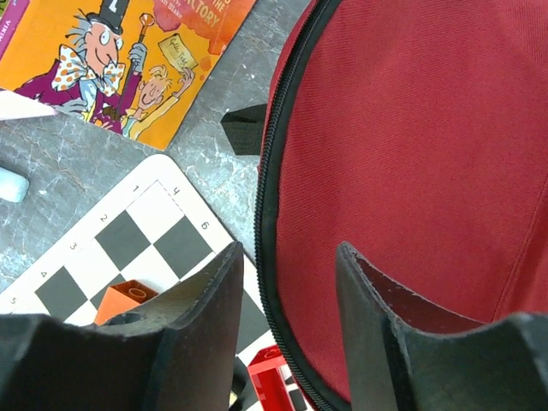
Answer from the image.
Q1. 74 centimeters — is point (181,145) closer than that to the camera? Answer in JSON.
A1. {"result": true}

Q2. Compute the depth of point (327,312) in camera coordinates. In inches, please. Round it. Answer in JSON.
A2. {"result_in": 7}

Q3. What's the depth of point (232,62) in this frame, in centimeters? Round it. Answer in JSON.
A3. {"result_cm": 30}

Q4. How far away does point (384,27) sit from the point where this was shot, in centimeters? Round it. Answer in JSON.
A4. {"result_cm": 17}

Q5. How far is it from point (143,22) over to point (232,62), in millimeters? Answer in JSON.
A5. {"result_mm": 79}

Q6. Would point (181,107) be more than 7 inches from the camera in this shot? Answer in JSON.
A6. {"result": true}

